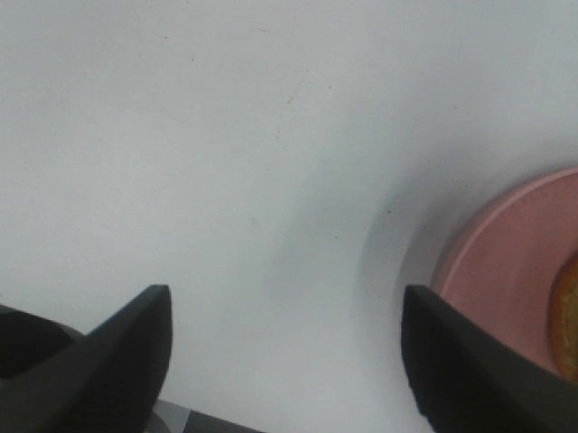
Seen from the camera, the surface at <42, 133> lies at a depth of 0.24 m.
The distance of the burger seen at <567, 317> from the surface at <356, 396> is about 0.13 m.
The surface at <12, 276> is at a depth of 0.24 m.
The distance from the camera to the burger seen at <567, 317> comes out to 0.27 m.
